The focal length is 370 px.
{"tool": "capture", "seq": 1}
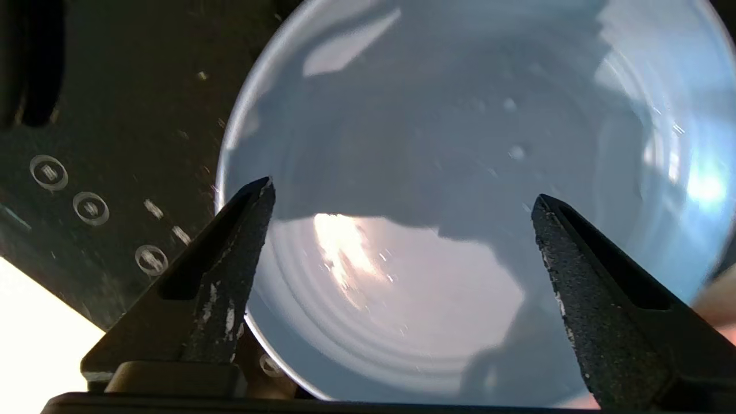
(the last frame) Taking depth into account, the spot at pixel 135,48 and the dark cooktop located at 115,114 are 2.5 cm apart.
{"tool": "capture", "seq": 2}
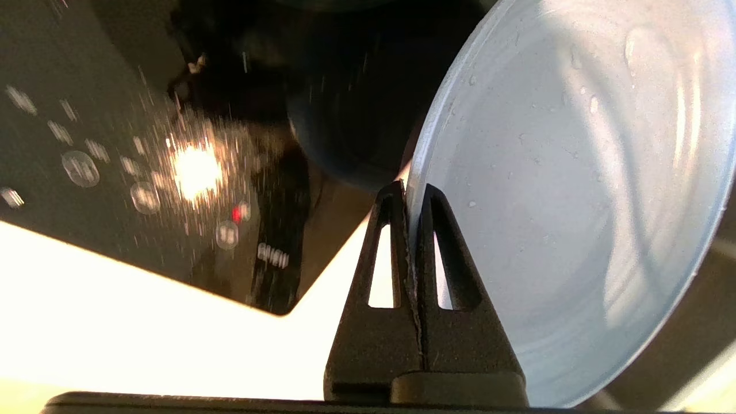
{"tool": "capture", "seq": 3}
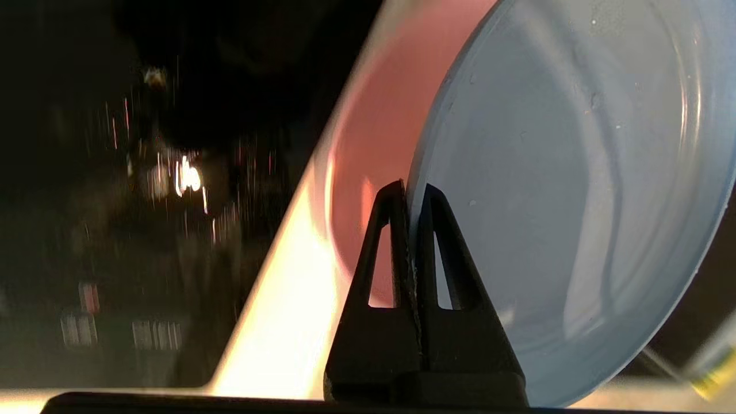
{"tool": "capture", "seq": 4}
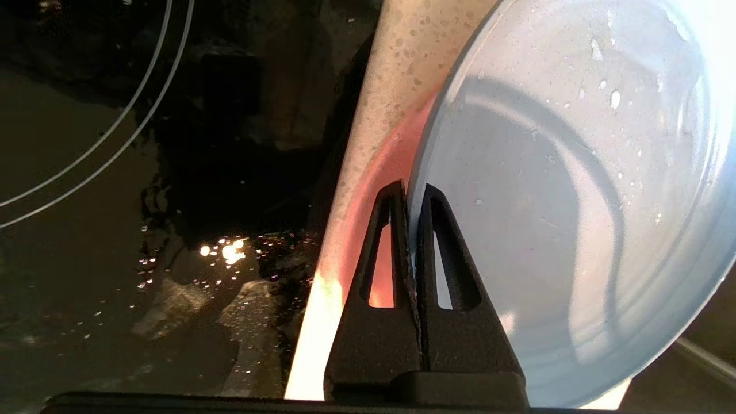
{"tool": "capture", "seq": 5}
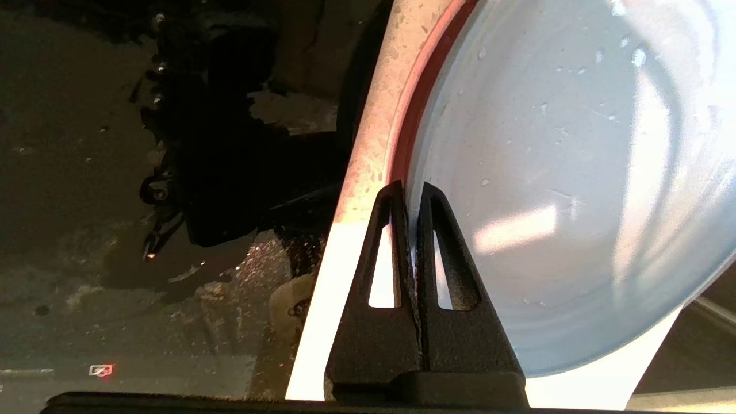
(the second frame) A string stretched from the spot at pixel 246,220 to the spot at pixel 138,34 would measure 10.2 cm.
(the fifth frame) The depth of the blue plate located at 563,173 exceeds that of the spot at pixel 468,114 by 2.5 cm.
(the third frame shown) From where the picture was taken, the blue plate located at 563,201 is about 16.3 cm away.
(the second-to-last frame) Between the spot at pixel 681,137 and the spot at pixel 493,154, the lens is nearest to the spot at pixel 493,154.
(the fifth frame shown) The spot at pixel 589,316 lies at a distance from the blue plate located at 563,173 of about 8.5 cm.
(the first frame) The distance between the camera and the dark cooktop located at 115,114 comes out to 13.6 cm.
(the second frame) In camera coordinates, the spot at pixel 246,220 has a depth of 21.4 cm.
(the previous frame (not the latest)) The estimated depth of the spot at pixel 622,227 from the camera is 17.7 cm.
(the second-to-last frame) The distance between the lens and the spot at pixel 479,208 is 15.0 cm.
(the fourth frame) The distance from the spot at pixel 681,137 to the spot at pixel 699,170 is 2.0 cm.
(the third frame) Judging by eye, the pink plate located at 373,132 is 16.3 cm from the camera.
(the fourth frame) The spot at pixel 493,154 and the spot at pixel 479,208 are 2.2 cm apart.
